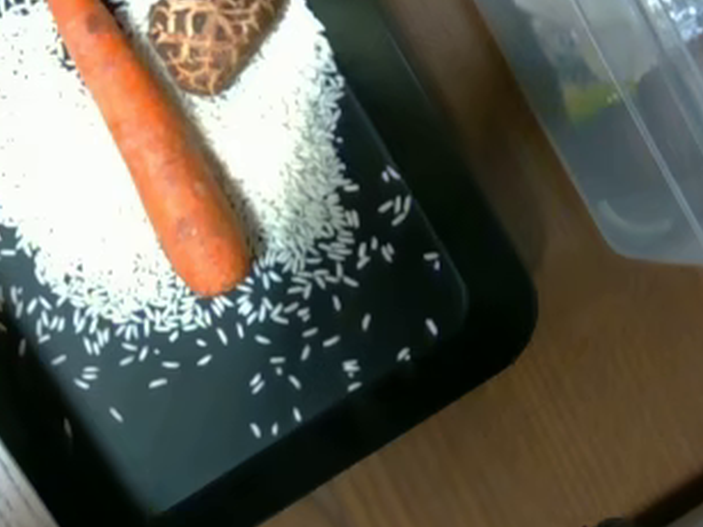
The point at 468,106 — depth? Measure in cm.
31.1cm
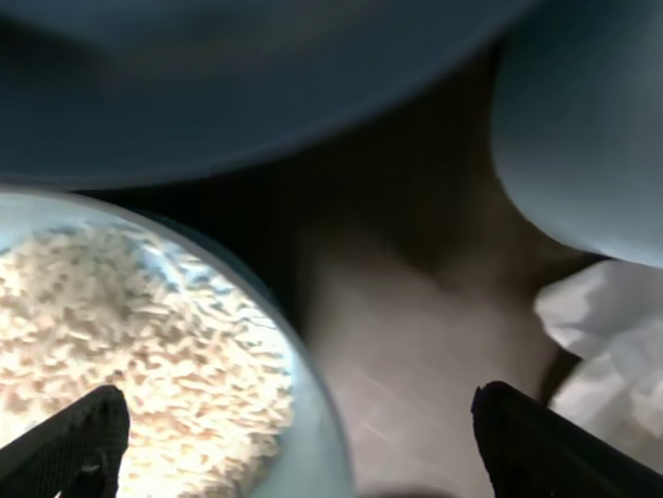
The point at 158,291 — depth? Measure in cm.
11.3cm
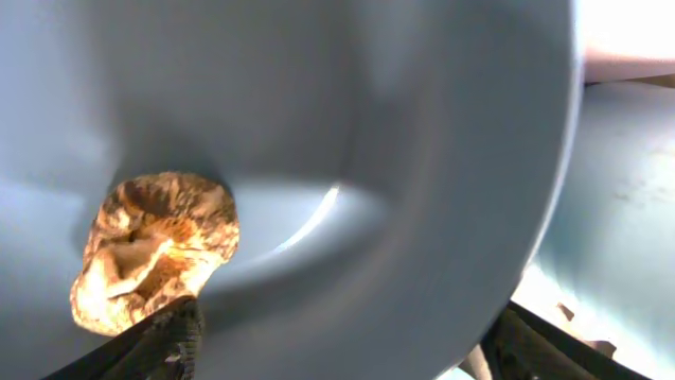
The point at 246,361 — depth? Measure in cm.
11.5cm
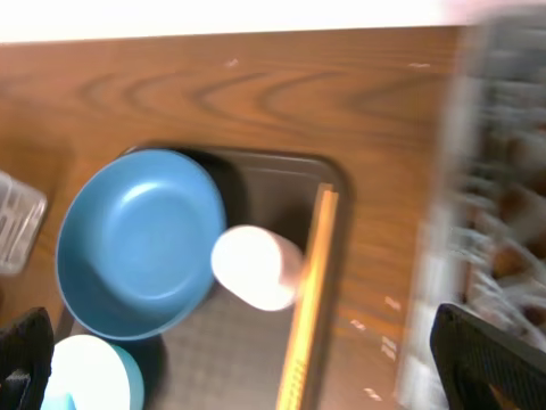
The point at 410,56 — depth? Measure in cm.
42.2cm
